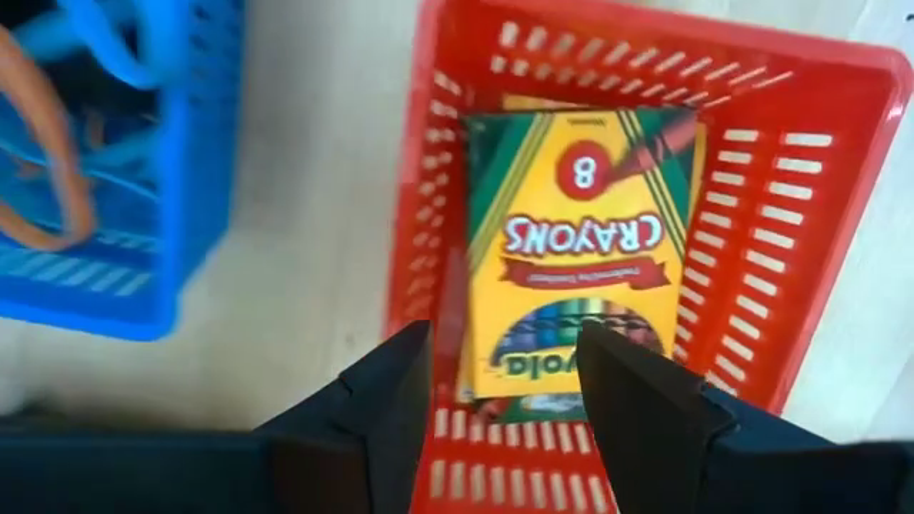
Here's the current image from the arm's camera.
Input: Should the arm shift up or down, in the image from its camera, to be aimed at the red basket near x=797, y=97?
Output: Up
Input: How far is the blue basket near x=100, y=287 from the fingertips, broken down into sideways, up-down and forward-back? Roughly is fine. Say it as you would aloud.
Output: Left four inches / up zero inches / forward one inch
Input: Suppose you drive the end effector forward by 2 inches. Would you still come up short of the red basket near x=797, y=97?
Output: No
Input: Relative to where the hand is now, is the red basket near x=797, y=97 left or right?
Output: Right
